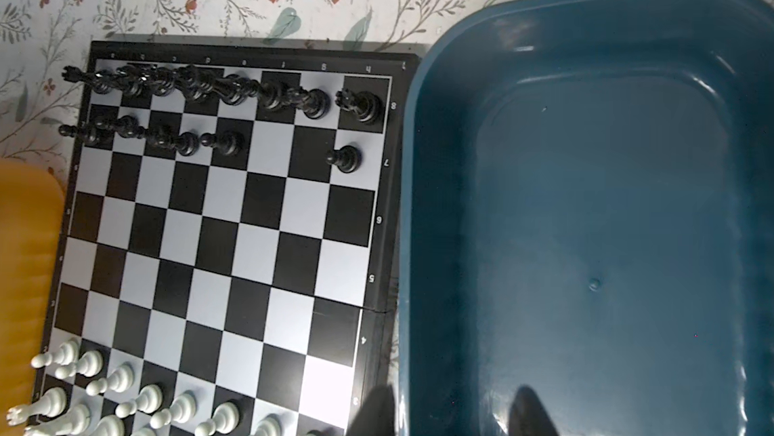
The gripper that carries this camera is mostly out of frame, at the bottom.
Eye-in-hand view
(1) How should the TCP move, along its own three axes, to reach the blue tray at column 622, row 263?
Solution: 3.5 inches right, 2.6 inches down, 4.8 inches forward
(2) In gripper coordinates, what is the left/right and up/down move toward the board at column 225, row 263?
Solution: 5.7 inches left, 4.2 inches down
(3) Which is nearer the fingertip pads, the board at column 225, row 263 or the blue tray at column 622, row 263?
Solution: the blue tray
